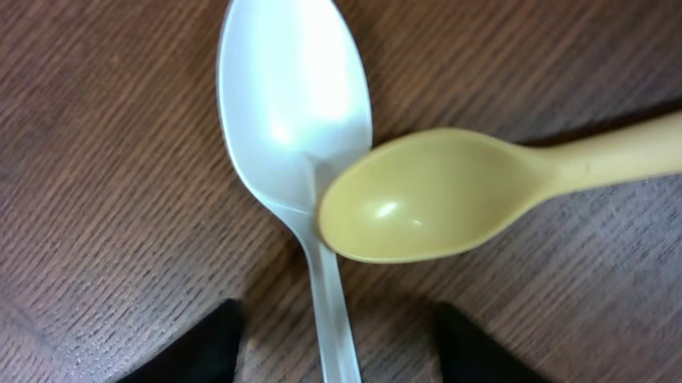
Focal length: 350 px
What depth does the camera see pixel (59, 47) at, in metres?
0.099
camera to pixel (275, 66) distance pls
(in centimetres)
9.0
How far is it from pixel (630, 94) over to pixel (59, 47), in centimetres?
16.3
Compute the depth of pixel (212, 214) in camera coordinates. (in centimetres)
9.9
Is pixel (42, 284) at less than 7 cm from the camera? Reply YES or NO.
NO.
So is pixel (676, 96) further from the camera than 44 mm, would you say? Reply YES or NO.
YES.
